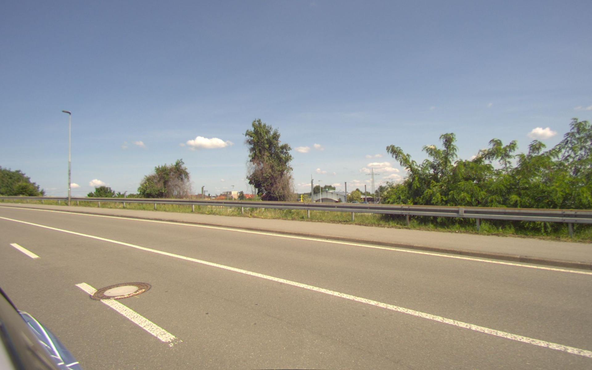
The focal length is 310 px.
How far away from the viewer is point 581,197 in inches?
309

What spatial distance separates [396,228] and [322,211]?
3788 mm

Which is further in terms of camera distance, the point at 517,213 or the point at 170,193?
the point at 170,193

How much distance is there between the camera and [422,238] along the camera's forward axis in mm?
7857

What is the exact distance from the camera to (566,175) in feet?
25.4

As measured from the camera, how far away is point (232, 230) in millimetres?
10708

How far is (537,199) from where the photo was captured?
27.3 feet

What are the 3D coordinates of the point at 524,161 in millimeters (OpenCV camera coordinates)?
(6716, -623, 8847)

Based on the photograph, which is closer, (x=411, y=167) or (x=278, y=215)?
(x=411, y=167)

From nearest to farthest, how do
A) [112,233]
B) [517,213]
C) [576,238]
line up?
[576,238] → [517,213] → [112,233]

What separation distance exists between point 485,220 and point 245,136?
12789 mm

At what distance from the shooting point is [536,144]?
8561 millimetres

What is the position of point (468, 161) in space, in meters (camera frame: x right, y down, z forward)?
(5.75, -0.73, 10.01)

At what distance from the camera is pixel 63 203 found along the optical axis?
97.0 ft

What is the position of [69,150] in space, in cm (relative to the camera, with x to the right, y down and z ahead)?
(-1936, -285, 2685)

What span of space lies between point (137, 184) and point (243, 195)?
568 inches

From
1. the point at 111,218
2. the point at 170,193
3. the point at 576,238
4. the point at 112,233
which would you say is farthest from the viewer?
the point at 170,193

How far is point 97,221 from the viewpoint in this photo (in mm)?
15137

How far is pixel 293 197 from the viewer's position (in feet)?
57.8

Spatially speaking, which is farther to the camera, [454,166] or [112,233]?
[112,233]

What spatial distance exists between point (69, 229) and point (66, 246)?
4.66 metres

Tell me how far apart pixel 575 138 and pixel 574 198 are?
172 centimetres

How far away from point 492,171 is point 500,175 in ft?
0.86
